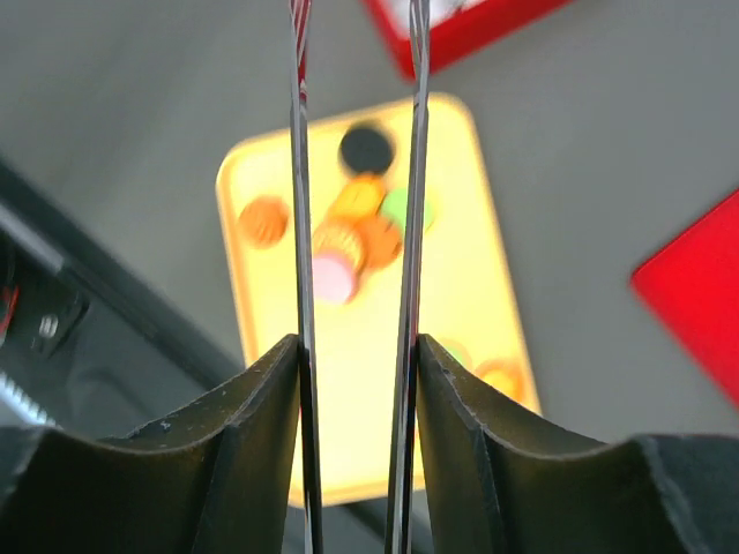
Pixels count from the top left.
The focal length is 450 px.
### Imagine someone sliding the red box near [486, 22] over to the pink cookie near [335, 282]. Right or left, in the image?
left

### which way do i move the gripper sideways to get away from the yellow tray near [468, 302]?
left

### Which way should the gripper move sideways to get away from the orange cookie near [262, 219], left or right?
right

